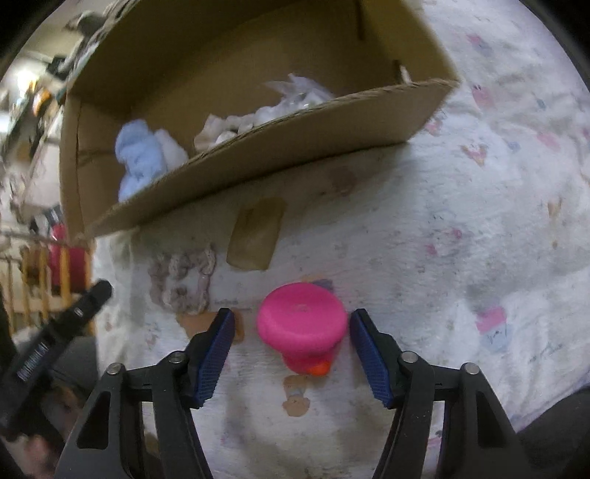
The estimated depth of the pink rubbery toy @ (301, 317) from the camera is 4.0 inches.
The z-distance from the camera to the spot at (230, 221) is 6.4 inches.
The range from the camera to the spot at (202, 156) is 2.8 inches.
The estimated depth of the spot at (208, 80) from the camera is 6.2 inches.
For the spot at (191, 370) versus the spot at (217, 244), closer to the camera is the spot at (191, 370).
The direct distance between the pink rubbery toy @ (301, 317) and the spot at (127, 132) works out to 8.1 inches.
From the viewpoint of this photo, the spot at (127, 132) is 5.5 inches away.
The spot at (185, 330) sits 6.9 inches from the camera.
